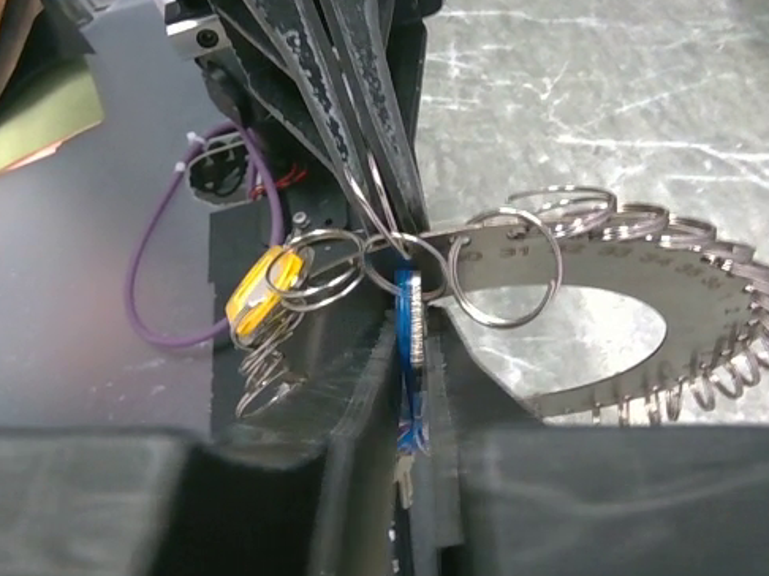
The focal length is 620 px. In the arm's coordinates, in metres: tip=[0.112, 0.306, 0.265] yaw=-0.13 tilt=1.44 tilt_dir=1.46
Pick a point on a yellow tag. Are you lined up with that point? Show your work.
Yellow tag: at (252, 304)
Going straight down, the gripper lands at: (411, 319)
Error right in the image ≈ -0.032 m
Error up in the image ≈ -0.001 m
Image right, in the arm's axes = (cos(yaw), sin(yaw)) = (cos(-0.13), sin(-0.13)) = (0.992, -0.130)
Image up, in the arm's axes = (-sin(yaw), cos(yaw)) = (0.130, 0.992)
Move = error right × image right + error up × image up = -0.032 × (0.992, -0.130) + (-0.001) × (0.130, 0.992) = (-0.032, 0.003) m
New position = tip + move = (0.112, 0.306) + (-0.032, 0.003) = (0.080, 0.309) m
Distance to move = √((-0.032)² + 0.003²) = 0.032 m
Lined up (within 0.02 m)? 0.032 ≥ 0.02, so no
